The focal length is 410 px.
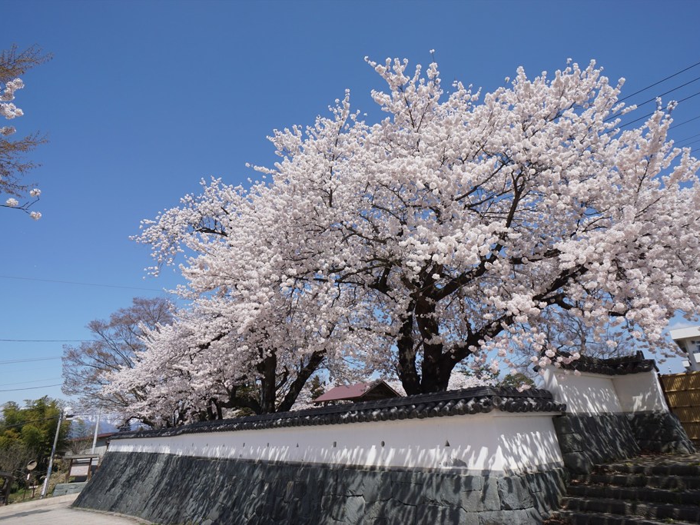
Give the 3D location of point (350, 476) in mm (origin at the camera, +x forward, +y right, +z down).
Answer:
(7427, 13, 3879)

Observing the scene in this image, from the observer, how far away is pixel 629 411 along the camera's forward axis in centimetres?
861

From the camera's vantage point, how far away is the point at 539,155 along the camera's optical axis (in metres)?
7.63

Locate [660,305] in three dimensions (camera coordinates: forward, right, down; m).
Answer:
(6.57, 5.02, 0.70)

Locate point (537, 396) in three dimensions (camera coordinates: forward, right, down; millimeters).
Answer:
(6633, 3056, 2179)

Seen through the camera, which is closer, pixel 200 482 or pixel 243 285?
pixel 243 285

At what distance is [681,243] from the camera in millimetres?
6876

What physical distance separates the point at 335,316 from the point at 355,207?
8.60ft

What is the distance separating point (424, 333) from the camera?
906 cm

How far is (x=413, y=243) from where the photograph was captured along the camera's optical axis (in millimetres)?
8066

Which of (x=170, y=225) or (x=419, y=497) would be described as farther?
(x=170, y=225)

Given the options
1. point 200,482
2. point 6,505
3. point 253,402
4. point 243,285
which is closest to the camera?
point 243,285

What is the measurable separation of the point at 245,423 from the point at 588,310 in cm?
872

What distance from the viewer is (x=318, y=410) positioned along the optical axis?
8.69 meters

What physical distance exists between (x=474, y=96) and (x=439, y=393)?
6.83 metres

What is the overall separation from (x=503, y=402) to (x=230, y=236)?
31.6 ft

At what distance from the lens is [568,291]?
724 centimetres

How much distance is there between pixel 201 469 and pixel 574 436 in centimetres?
1046

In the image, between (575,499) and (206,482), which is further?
(206,482)

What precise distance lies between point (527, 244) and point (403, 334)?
3408 millimetres

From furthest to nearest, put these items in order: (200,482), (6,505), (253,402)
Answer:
(6,505), (253,402), (200,482)

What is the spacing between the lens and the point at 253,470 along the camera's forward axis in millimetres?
9994

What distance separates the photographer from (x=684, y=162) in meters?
6.96
